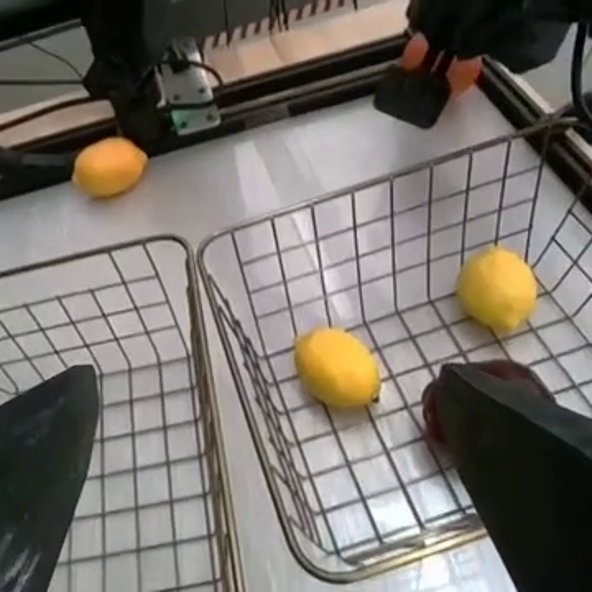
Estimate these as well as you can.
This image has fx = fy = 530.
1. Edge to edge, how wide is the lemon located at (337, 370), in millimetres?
Probably around 56 mm.
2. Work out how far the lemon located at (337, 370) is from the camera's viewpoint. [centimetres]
The lemon located at (337, 370) sits about 37.2 cm away.
